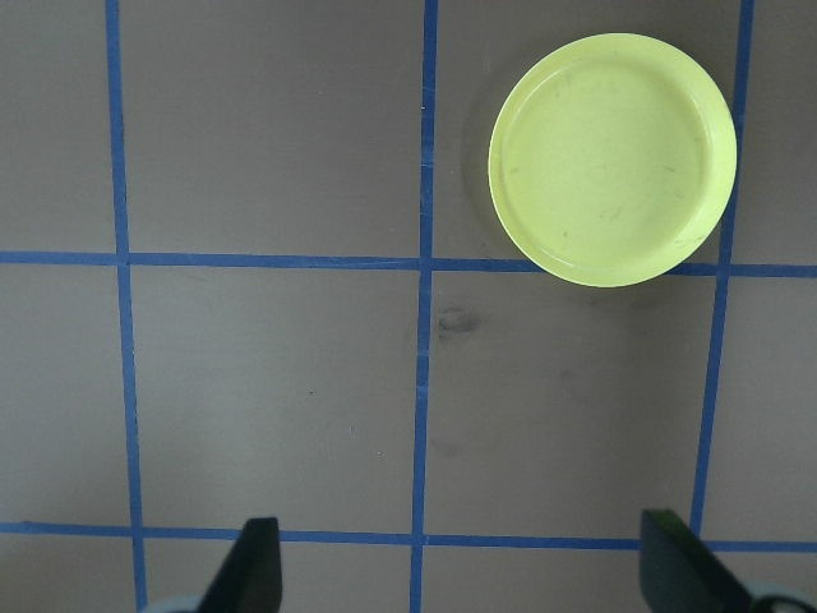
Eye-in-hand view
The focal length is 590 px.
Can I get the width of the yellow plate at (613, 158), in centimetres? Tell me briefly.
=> Roughly 18.6 cm.
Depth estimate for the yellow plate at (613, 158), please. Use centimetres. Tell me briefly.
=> Looks like 45.6 cm.
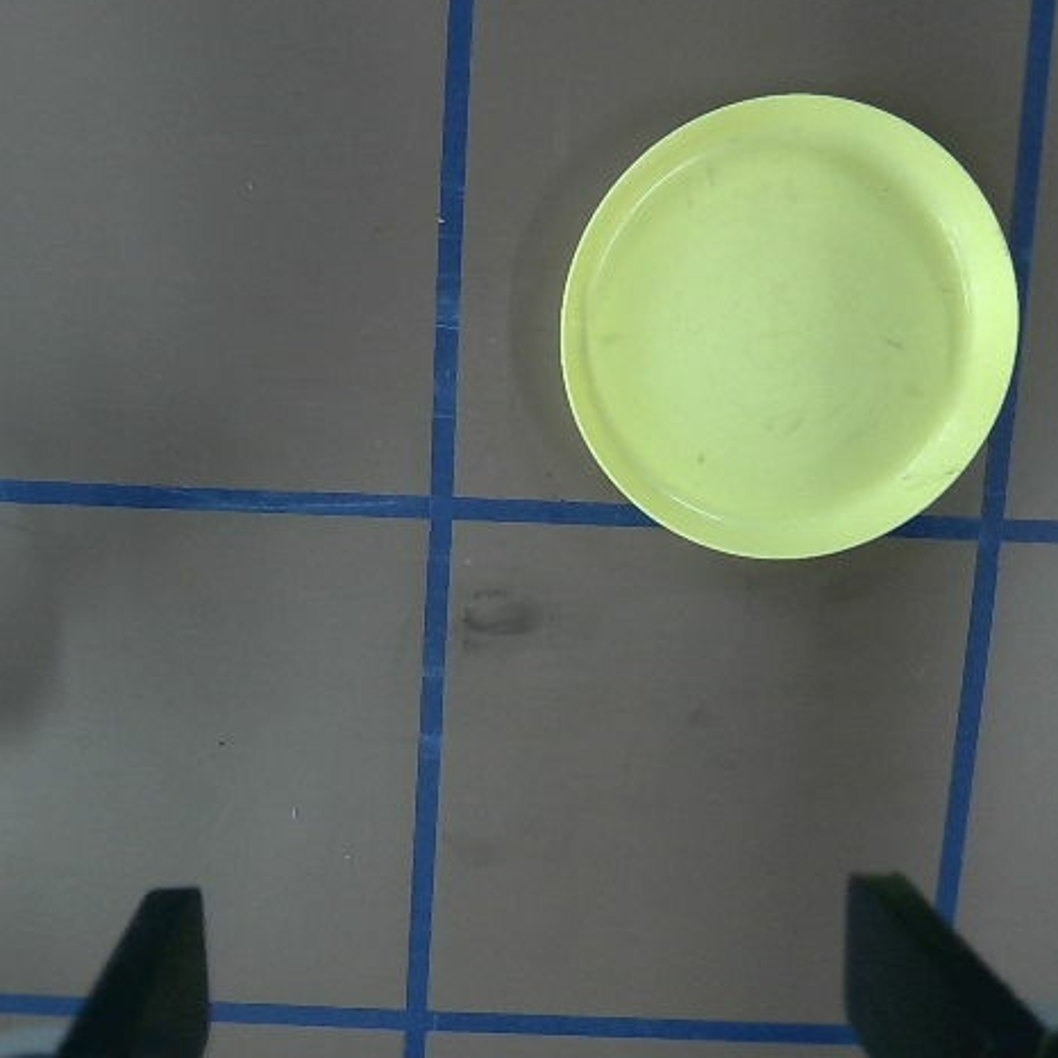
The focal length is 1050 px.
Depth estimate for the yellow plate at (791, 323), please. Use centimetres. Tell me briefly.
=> Looks like 43.9 cm.
